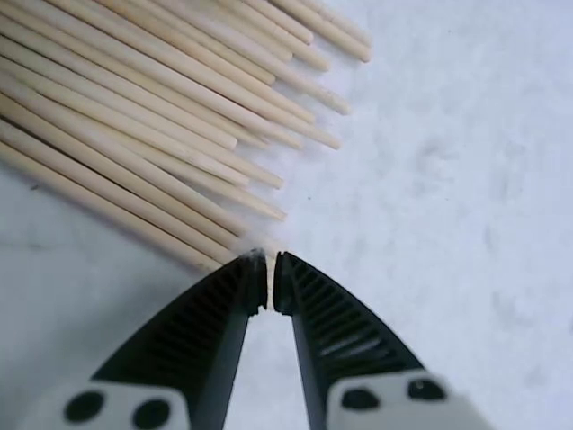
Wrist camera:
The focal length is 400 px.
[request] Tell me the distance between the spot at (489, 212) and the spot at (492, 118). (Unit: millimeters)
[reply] Close to 46 millimeters.
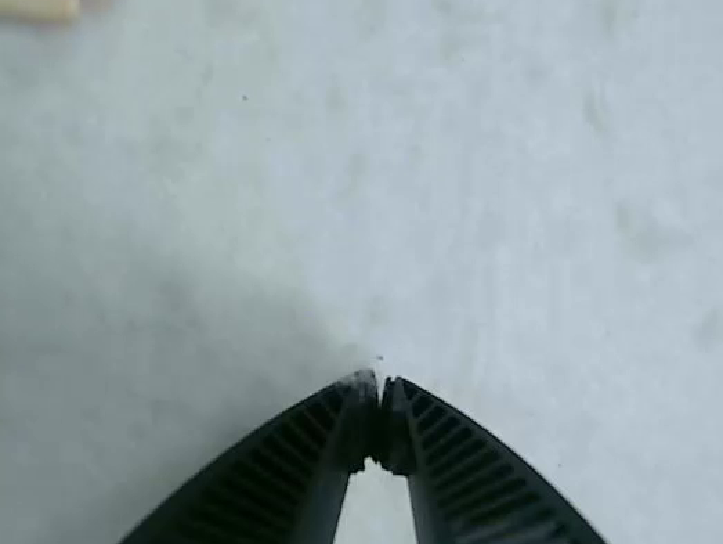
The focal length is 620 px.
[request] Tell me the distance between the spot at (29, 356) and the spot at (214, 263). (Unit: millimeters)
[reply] Close to 41 millimeters.
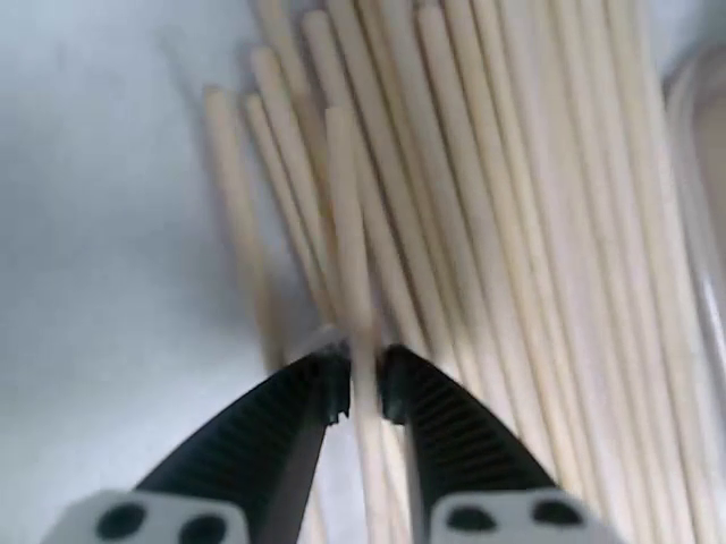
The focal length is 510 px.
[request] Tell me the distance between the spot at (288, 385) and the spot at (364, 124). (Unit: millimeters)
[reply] Close to 61 millimeters.
